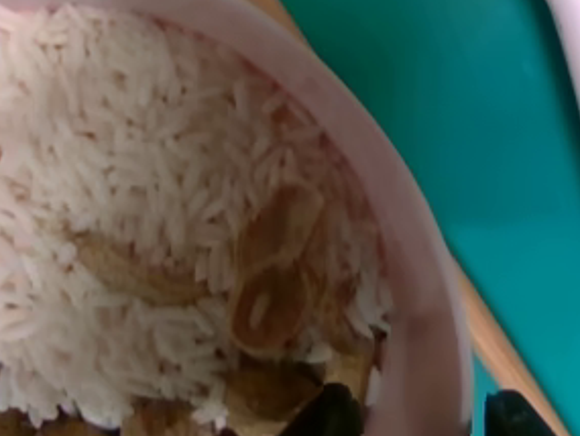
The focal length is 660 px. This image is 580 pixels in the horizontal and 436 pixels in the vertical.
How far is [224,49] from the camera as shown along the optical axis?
103 millimetres

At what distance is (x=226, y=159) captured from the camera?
0.103m

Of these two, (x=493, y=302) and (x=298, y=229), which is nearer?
(x=298, y=229)

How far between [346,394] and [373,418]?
2.0cm

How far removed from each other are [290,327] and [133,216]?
0.096 ft

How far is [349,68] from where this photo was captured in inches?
4.79

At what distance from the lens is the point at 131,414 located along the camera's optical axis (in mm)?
111

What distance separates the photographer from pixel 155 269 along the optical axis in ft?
0.349

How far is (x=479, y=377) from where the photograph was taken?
136 mm

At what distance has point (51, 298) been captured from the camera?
0.110 meters

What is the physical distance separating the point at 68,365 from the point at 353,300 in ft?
0.147

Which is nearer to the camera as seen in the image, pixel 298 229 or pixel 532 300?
pixel 298 229

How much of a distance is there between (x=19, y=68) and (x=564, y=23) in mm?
90

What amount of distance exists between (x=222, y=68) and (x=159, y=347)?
0.043 metres

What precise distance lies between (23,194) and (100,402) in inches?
1.38

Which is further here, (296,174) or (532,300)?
(532,300)

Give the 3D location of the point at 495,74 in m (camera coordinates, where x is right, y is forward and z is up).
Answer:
(0.039, 0.119, 0.027)

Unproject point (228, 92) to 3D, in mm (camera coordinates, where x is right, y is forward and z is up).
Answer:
(-9, 103, 19)

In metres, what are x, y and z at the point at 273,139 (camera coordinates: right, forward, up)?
(-0.002, 0.102, 0.012)

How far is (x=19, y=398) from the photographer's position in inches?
4.49

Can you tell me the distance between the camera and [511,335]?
0.441ft
